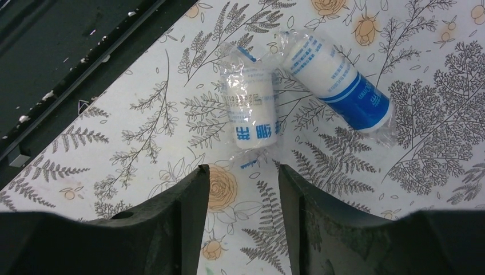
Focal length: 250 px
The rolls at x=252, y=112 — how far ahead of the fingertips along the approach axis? 0.039 metres.
